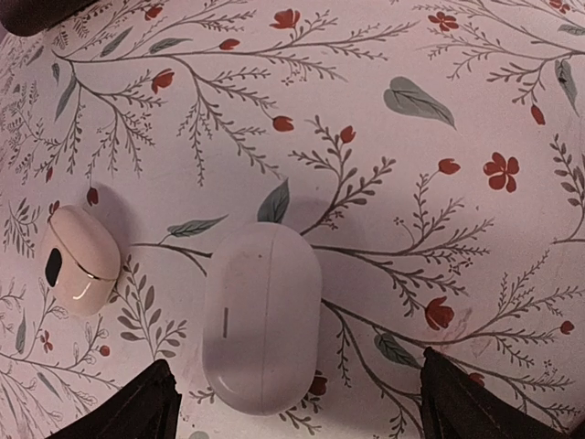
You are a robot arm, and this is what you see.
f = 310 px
Measured from the camera, the spot at pixel 269,394 is 0.088m away.
Looking at the spot at pixel 201,53 and the charging case located at 262,320, what sits nearer the lens is the charging case located at 262,320.
Checking the spot at pixel 284,370 against the spot at pixel 491,76, the one with less depth is the spot at pixel 284,370.
The range from the camera to the spot at pixel 351,369 is 0.103m.
Comparing the spot at pixel 537,272 and the spot at pixel 362,28, the more distant object is the spot at pixel 362,28.
Measured point to point, the spot at pixel 284,370 and the charging case located at 262,320 are 0.018m apart.
